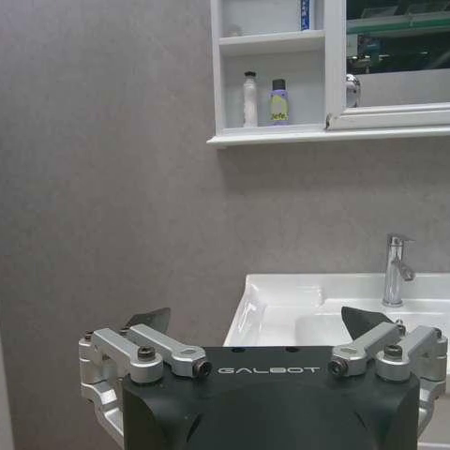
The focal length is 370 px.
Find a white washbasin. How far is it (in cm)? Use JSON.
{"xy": [285, 309], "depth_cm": 97.1}
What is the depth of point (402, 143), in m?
0.960
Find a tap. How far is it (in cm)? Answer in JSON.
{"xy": [399, 272], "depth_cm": 87.4}
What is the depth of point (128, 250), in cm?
112.9
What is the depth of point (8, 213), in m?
1.164
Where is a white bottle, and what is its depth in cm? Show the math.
Location: (249, 88)
Opposite edges: (250, 71), (250, 127)
Span in pixels = 127 - 71 = 56 px
Physical span ≈ 14.4 cm
Depth = focal length × physical span / span in pixels = 370 × 14.4 / 56 = 95.1 cm
